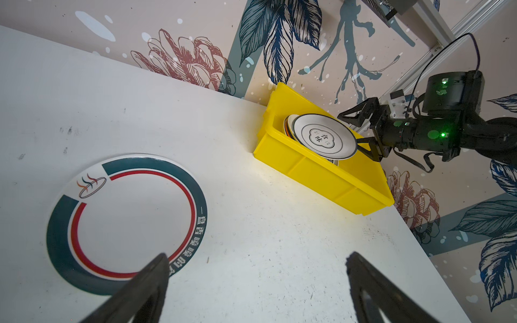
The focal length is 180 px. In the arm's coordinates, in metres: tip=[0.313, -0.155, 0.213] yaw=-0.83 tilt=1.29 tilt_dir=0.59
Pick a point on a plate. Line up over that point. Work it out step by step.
Plate: pixel (130, 210)
Spot straight below the gripper: (178, 314)
Error right in the image ≈ -0.097 m
Error up in the image ≈ 0.103 m
Image right, in the arm's axes = (cos(yaw), sin(yaw)) = (cos(-0.83), sin(-0.83)) = (0.675, -0.738)
Image up, in the arm's axes = (-sin(yaw), cos(yaw)) = (0.738, 0.675)
Move = error right × image right + error up × image up = -0.097 × (0.675, -0.738) + 0.103 × (0.738, 0.675) = (0.011, 0.141) m
New position = tip + move = (0.313, -0.155) + (0.011, 0.141) = (0.324, -0.014) m
Length of the move = √(0.011² + 0.141²) = 0.141 m
Already lined up (within 0.02 m)? 0.141 ≥ 0.02, so no
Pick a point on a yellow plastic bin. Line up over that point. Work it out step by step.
Yellow plastic bin: pixel (352, 184)
Spot straight below the gripper: (178, 314)
Error right in the image ≈ 0.307 m
Error up in the image ≈ 0.221 m
Image right, in the arm's axes = (cos(yaw), sin(yaw)) = (cos(-0.83), sin(-0.83)) = (0.675, -0.738)
Image up, in the arm's axes = (-sin(yaw), cos(yaw)) = (0.738, 0.675)
Move = error right × image right + error up × image up = 0.307 × (0.675, -0.738) + 0.221 × (0.738, 0.675) = (0.370, -0.077) m
New position = tip + move = (0.313, -0.155) + (0.370, -0.077) = (0.683, -0.232) m
Length of the move = √(0.370² + (-0.077)²) = 0.378 m
Already lined up (within 0.02 m)? 0.378 ≥ 0.02, so no
